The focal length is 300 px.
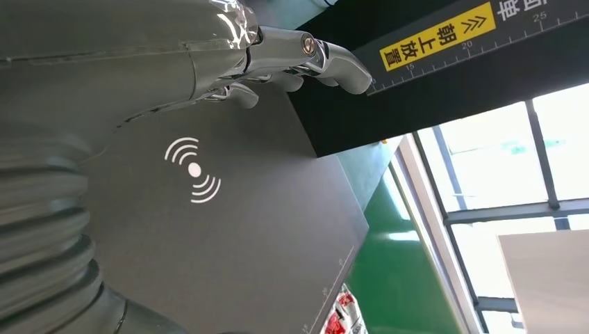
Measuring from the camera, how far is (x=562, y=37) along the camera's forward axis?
0.763ft

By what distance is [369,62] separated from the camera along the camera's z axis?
314mm

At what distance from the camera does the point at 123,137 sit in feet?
0.657

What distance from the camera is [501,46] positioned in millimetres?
253

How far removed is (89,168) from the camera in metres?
0.179
